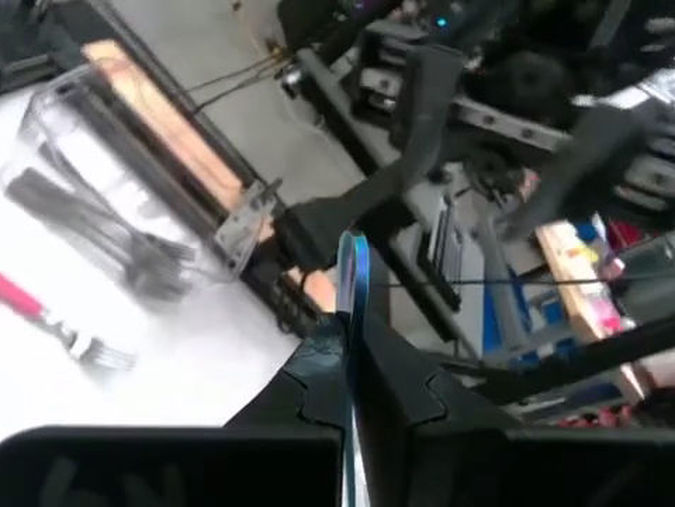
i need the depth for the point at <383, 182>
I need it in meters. 0.597
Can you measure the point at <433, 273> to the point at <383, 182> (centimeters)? 49.5
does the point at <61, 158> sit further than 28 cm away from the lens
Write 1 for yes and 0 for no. 1
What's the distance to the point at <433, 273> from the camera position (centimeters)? 104.6
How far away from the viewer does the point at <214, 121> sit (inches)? 96.3
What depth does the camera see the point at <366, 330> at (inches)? 3.6
